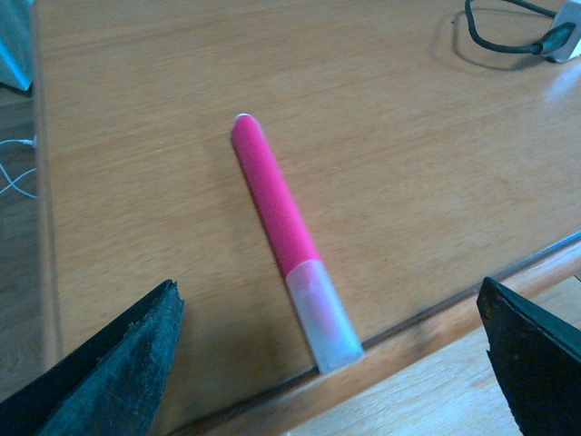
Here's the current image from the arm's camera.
[request] Current distance from fingertips to the marker at (331, 364) (cm)? A rough figure will do. Use a full sentence.
[reply] Measured from the fingertips, the marker at (331, 364) is 3 cm away.
